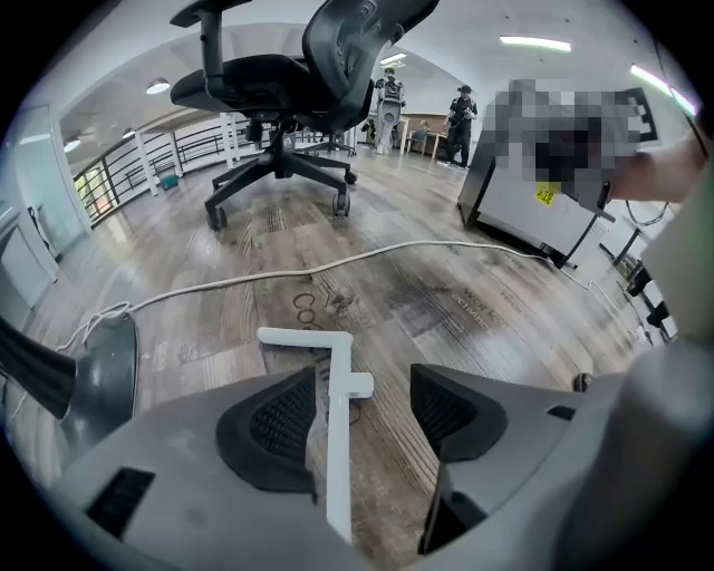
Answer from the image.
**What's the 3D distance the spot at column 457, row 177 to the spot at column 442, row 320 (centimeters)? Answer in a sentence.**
The distance separating the spot at column 457, row 177 and the spot at column 442, row 320 is roughly 199.7 cm.

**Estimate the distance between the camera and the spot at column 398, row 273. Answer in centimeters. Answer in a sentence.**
From where the picture was taken, the spot at column 398, row 273 is about 33.1 cm away.

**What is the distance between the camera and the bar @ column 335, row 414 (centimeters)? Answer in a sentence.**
Seen from the camera, the bar @ column 335, row 414 lies at a depth of 14.0 cm.

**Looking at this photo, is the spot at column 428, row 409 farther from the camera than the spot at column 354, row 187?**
No

